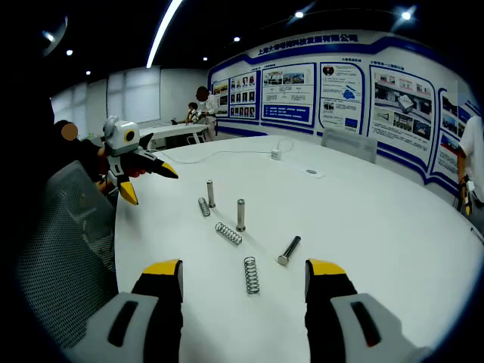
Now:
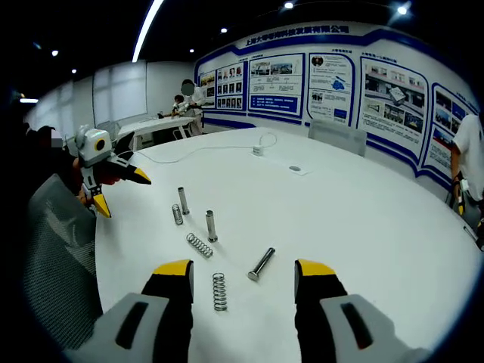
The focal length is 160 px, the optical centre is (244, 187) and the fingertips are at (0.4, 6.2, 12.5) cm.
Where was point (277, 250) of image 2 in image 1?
[301, 238]
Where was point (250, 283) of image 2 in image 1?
[280, 267]
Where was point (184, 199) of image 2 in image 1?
[211, 192]
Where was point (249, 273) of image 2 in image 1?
[279, 257]
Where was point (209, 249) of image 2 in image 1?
[239, 236]
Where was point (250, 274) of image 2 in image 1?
[280, 258]
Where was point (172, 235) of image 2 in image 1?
[197, 226]
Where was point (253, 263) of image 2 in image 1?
[282, 249]
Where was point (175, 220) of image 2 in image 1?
[202, 212]
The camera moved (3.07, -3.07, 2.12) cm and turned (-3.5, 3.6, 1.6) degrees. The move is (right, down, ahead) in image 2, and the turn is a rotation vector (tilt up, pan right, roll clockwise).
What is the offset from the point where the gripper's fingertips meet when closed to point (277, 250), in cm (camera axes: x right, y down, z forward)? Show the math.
In image 1: (301, 238)
Lens distortion: small
With the camera's turn undone = (301, 238) rotated by (3.5, -3.6, -1.6) degrees = (290, 225)
Shift in y = 225 - 250 = -25 px
Pixels from centre = 225 - 187 = 38 px
Depth = (focal length * move down - pixels from centre * move ahead) / shift = (160 * (-3.07) - 38 * 2.12) / (-25) = (-491.2 - 80.56) / (-25) = -571.76 / (-25) = 22.9 cm
Right of the camera ~ 5.0 cm
Down from the camera ~ 9.7 cm
From the fingertips = (right, down, depth) - fingertips = (5.0, 9.7, 22.9) - (0.4, 6.2, 12.5) = (4.6, 3.5, 10.4) cm
Would the fingertips close on that exact spot? no
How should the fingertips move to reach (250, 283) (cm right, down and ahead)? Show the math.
In image 1: (280, 267)
Lens distortion: too large to triangulate
Depth ~ 18.6 cm
Right of the camera ~ 0.8 cm
Down from the camera ~ 12.9 cm
From the fingertips = (right, down, depth) - fingertips = (0.8, 12.9, 18.6) - (0.4, 6.2, 12.5) = (0.4, 6.7, 6.1) cm
Would the fingertips close on that exact spot? no
